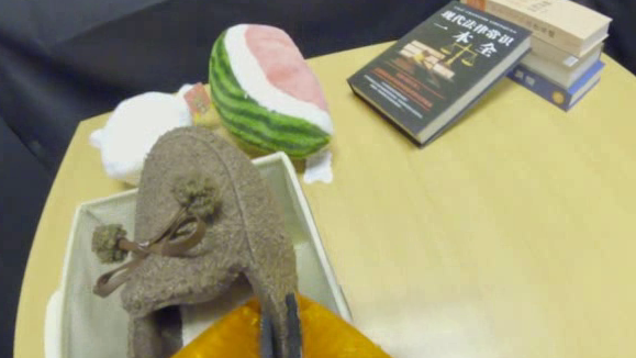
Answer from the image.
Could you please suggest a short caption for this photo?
Brown hat, plush toys and books on a table

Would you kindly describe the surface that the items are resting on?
The items are on a light, wood-coloured table with a curved edge.

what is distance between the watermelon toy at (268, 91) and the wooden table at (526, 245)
Approximately 36.5cm.

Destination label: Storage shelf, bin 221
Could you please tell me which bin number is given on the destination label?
The label gives bin 221.

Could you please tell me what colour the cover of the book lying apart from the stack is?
Mostly black

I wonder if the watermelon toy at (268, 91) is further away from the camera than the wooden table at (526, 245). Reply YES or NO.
YES.

